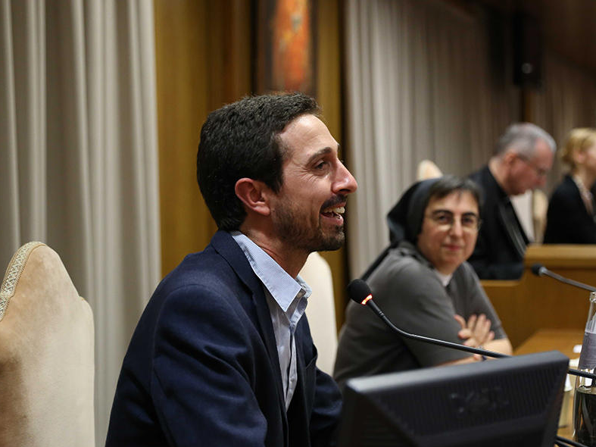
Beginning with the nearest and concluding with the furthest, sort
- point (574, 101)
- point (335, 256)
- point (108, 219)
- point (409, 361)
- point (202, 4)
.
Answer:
point (409, 361) < point (108, 219) < point (202, 4) < point (335, 256) < point (574, 101)

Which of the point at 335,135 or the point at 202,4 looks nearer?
the point at 202,4

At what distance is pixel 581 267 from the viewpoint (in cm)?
321

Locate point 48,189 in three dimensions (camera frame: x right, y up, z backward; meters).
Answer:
(-0.80, 0.11, -2.47)

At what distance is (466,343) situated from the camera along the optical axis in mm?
2241

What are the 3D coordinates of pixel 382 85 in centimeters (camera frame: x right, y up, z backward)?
(54, 88, -484)

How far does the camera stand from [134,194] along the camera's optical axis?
2752mm

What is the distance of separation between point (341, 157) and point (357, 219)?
15.1 inches

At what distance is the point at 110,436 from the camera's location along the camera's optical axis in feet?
3.94

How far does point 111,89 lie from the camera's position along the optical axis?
2698mm

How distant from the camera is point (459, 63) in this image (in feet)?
20.7

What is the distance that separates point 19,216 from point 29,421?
1177 mm

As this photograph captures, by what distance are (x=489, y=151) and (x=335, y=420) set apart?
19.3 feet

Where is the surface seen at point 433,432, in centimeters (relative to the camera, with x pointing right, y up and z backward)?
(14, -21, -78)

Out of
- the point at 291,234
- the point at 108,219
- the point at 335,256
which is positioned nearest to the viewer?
the point at 291,234

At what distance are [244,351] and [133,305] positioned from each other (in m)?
1.77

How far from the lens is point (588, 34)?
782 cm

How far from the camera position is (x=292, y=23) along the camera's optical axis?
3766 mm

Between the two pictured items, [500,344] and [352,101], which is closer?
[500,344]

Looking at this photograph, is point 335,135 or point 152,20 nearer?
point 152,20

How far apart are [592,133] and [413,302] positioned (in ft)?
9.61

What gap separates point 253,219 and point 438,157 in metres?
4.70

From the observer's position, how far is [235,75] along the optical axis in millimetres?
3470
